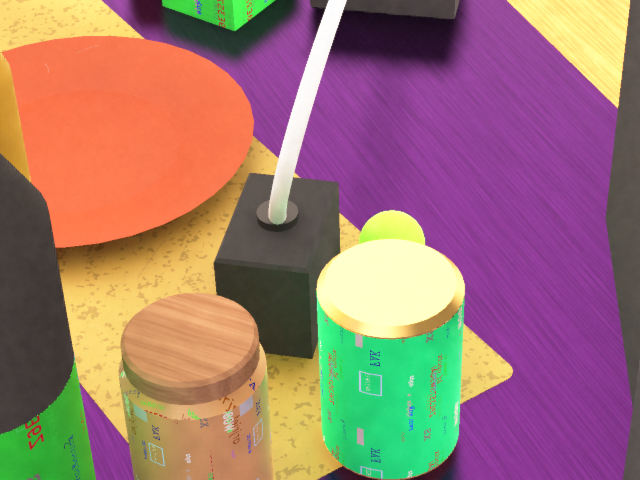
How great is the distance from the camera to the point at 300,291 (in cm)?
86.9

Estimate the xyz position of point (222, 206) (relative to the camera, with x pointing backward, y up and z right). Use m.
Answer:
(-1.014, 0.022, -0.063)

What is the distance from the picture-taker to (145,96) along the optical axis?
1104 mm

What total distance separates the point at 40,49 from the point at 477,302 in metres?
0.395

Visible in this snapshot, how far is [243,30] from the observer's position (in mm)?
1178

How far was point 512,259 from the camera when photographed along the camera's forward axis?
0.967m

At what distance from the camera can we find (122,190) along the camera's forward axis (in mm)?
1023

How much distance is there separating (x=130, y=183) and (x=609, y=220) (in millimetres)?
354

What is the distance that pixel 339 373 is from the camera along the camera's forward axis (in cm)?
79.2

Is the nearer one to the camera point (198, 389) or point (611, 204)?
point (198, 389)

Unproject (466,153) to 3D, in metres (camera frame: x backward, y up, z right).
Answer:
(-1.052, 0.058, 0.098)

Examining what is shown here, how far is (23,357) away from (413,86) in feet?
1.757

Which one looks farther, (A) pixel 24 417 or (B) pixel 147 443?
(B) pixel 147 443

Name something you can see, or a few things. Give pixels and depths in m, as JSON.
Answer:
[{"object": "jar", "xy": [196, 391], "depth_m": 0.716}]

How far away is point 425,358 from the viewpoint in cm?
77.5

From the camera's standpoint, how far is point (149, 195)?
1013mm

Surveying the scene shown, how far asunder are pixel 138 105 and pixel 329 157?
0.476ft
